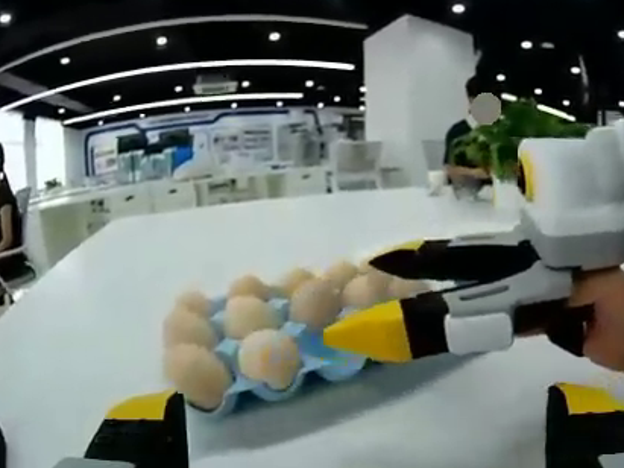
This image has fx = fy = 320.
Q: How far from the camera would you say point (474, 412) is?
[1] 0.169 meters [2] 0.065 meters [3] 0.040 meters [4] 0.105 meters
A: 1
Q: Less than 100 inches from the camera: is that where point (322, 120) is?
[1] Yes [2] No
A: 2
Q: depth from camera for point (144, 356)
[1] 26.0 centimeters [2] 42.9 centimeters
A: 1
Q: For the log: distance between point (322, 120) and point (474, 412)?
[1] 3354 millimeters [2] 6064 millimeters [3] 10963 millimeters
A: 2
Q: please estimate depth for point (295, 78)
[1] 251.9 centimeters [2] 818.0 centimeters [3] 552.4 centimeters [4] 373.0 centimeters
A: 3
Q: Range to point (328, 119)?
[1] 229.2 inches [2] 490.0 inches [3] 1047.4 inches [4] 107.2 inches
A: 1
